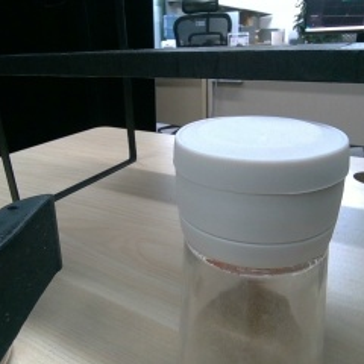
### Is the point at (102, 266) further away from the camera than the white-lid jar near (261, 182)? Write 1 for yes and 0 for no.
1

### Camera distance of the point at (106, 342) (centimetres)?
20.9cm

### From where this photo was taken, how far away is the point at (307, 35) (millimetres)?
1856mm

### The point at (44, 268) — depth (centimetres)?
8.5cm

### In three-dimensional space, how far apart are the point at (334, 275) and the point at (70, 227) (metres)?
0.249m

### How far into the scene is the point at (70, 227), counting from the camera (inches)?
13.3in

